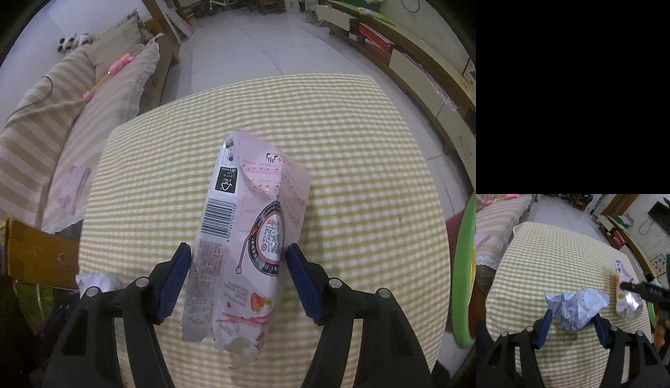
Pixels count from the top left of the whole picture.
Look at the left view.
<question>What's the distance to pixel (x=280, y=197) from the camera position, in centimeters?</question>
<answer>about 10.5 cm</answer>
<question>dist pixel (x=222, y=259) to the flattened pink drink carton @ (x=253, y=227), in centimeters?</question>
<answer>about 2.6 cm</answer>
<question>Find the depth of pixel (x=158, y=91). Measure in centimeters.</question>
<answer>about 83.3 cm</answer>
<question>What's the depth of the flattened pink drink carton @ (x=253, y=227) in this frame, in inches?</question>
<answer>about 4.0 in</answer>
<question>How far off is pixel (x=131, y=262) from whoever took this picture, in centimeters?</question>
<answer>about 17.7 cm</answer>
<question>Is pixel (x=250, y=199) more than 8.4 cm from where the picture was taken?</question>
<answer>yes</answer>
